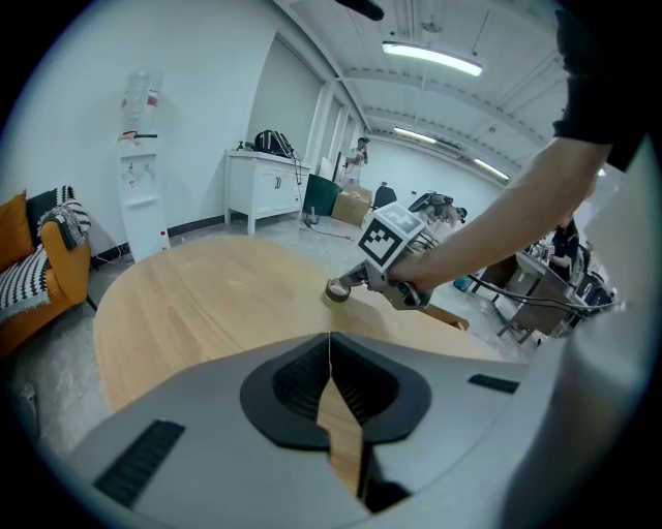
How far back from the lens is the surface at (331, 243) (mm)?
Roughly 1791 millimetres from the viewpoint.
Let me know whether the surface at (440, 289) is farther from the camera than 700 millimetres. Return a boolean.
True
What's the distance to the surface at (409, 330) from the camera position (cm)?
Depth: 29.8 centimetres.
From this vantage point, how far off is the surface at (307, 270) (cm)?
Its depth is about 41.1 centimetres.
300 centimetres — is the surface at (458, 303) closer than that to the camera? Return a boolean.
True
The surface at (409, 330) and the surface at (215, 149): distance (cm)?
Roughly 193.7 centimetres.
